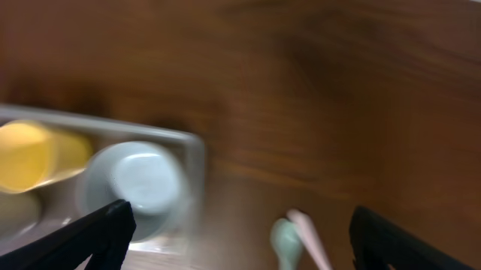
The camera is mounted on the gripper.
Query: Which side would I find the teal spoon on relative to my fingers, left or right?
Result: right
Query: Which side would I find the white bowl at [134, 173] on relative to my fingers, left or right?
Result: left
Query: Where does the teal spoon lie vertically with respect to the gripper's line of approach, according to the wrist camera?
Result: down: 21.8 centimetres
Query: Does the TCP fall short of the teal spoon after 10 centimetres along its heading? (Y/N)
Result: Y
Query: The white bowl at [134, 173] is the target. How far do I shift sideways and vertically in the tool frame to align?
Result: left: 14.3 centimetres, then down: 11.6 centimetres
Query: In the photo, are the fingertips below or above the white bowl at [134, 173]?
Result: below
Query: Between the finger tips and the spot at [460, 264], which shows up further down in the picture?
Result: the spot at [460, 264]
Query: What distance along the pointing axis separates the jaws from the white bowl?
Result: 20.6 centimetres
